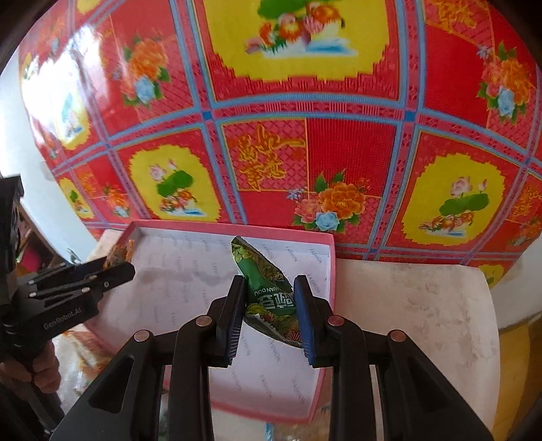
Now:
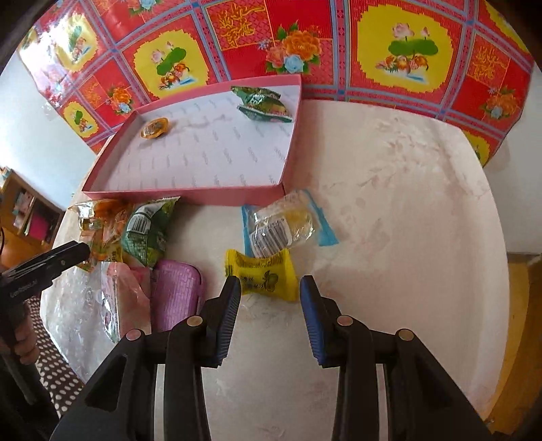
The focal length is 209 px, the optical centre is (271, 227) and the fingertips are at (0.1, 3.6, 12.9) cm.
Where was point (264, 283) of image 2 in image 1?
out of view
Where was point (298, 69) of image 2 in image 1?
[331, 227]
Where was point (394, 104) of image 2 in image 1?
[424, 258]
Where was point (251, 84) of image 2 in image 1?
[272, 236]
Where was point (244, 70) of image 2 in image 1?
[265, 218]
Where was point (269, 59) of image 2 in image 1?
[298, 212]
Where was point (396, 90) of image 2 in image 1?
[431, 246]
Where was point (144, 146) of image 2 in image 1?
[145, 273]
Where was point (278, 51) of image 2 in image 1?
[312, 204]
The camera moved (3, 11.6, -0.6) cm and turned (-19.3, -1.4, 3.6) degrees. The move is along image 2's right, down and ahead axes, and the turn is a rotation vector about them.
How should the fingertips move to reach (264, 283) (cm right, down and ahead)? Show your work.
Match in image 1: out of view, so can't triangulate
Depth: about 12.4 cm
Right of the camera = (x - centre x) * depth / focal length = (264 - 271) * 12.4 / 209 = -0.4 cm
Down from the camera = (y - centre y) * depth / focal length = (283 - 227) * 12.4 / 209 = 3.3 cm
Offset = (right, down, depth) - fingertips = (-0.4, 3.3, 12.4) - (0.1, 3.6, 12.9) = (-0.5, -0.3, -0.5) cm
If I closed now, would that point be between the fingertips? yes
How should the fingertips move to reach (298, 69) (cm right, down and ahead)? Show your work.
Match in image 1: (331, 227)
Lens distortion: too large to triangulate
Depth: about 19.1 cm
Right of the camera: about 3.1 cm
Down from the camera: about -18.5 cm
Offset = (right, down, depth) - fingertips = (3.1, -18.5, 19.1) - (0.1, 3.6, 12.9) = (3.0, -22.1, 6.2) cm
If I closed now, would that point be between the fingertips? no
